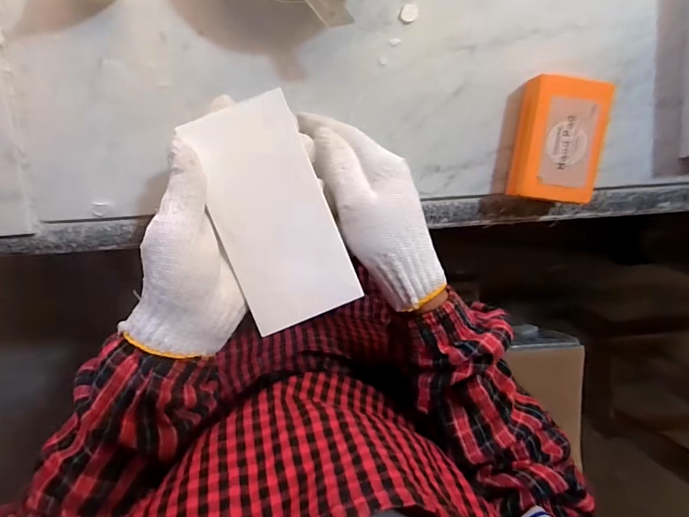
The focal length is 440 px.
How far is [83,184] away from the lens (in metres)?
0.355

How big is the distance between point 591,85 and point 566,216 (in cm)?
11.6

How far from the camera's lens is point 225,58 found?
13.51 inches

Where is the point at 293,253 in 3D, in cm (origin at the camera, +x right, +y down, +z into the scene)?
(-3.5, -0.3, 29.7)

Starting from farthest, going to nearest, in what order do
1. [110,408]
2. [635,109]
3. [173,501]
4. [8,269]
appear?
[8,269], [635,109], [110,408], [173,501]

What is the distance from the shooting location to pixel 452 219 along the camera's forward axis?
390mm

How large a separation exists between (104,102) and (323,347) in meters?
0.268

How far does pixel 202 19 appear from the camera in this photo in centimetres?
33.7

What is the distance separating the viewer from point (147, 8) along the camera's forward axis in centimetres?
33.6

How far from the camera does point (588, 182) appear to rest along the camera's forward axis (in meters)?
0.346

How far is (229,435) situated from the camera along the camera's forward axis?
10.69 inches

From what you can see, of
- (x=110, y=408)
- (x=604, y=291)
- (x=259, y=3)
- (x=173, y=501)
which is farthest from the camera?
(x=604, y=291)

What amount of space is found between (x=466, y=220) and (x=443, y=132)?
8.0cm

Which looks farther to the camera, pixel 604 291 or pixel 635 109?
pixel 604 291

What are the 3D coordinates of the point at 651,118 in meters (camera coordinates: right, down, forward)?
(0.259, -0.118, 0.367)

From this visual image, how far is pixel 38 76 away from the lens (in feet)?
1.122

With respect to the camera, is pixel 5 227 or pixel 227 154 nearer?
pixel 227 154

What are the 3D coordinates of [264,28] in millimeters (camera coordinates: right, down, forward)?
(-63, -179, 340)

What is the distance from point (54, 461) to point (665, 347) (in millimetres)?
1536

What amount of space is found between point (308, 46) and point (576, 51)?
0.712 ft

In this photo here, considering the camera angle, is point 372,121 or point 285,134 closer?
point 285,134

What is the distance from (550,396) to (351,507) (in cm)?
55.3

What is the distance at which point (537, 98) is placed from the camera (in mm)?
334
